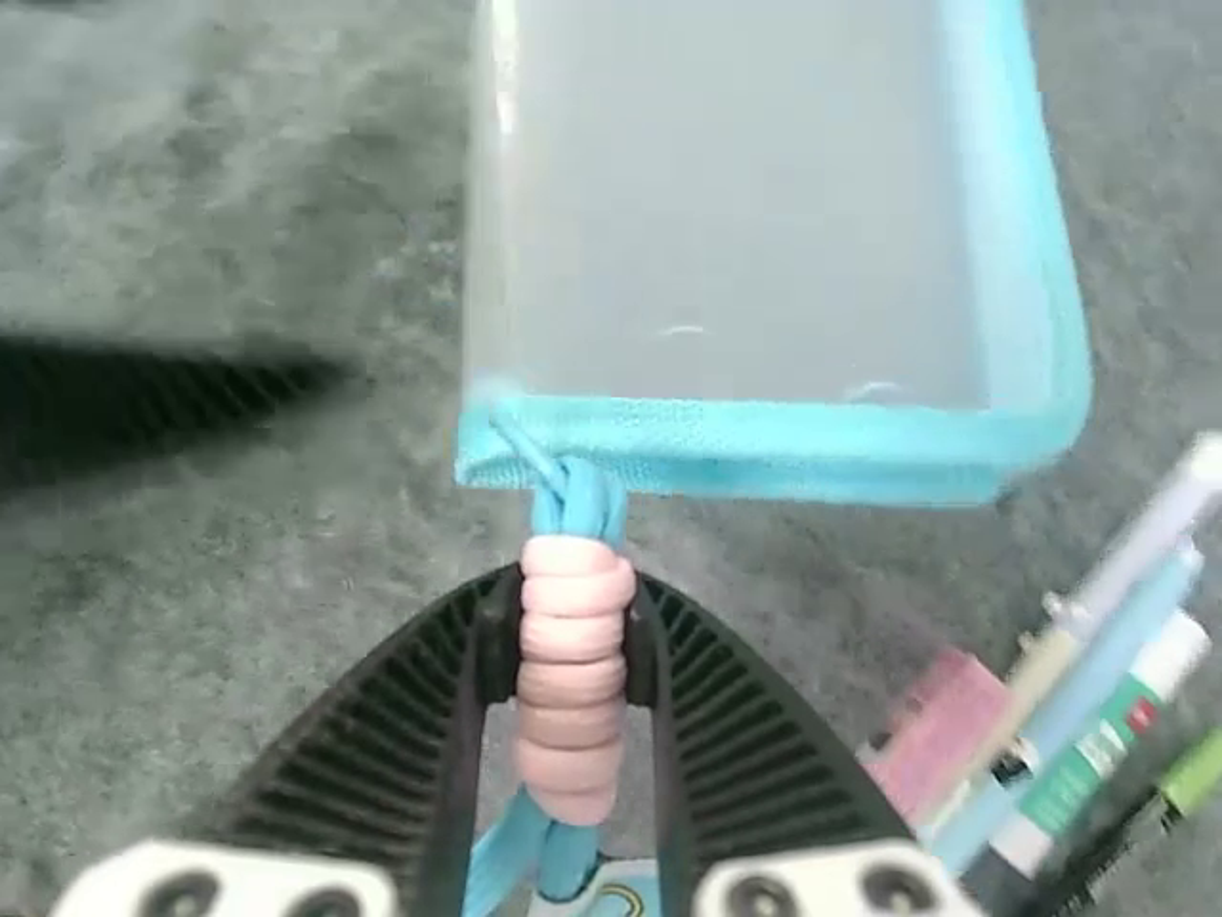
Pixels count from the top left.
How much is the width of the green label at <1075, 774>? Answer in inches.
0.5 in
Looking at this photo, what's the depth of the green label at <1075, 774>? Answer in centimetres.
23.1 cm
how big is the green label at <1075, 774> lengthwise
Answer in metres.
0.047 m
